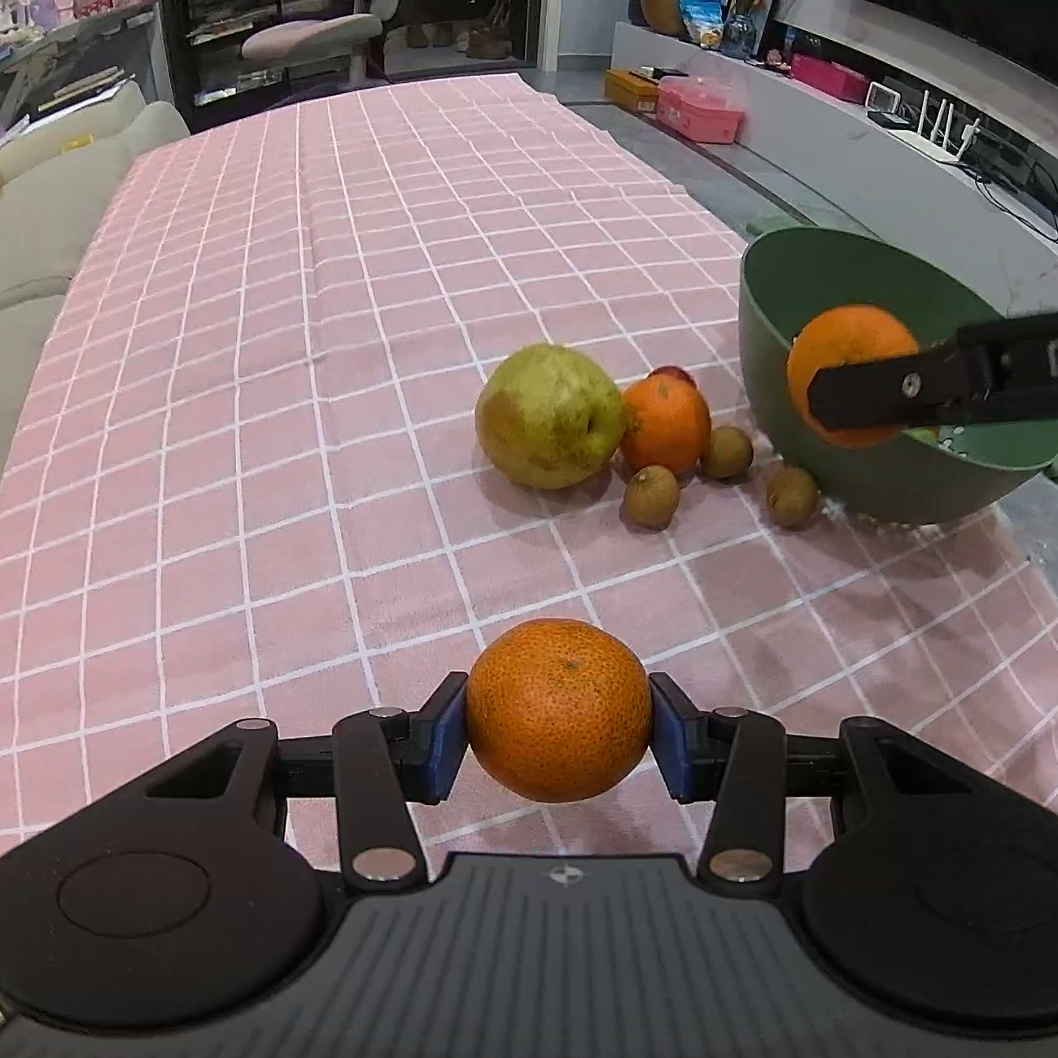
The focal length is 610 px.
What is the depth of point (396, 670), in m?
0.230
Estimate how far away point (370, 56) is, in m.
1.626
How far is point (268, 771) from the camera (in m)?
0.076
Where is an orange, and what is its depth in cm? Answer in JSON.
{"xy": [559, 699], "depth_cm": 12.3}
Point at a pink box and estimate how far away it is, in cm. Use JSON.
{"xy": [848, 86], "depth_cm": 138.7}
